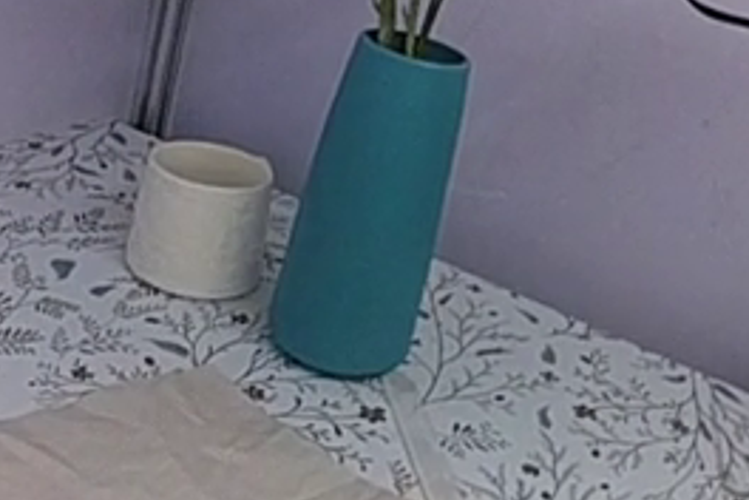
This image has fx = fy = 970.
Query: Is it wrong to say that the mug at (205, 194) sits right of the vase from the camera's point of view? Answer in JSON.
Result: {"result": "yes"}
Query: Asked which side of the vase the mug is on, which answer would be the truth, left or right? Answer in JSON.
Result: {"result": "left"}
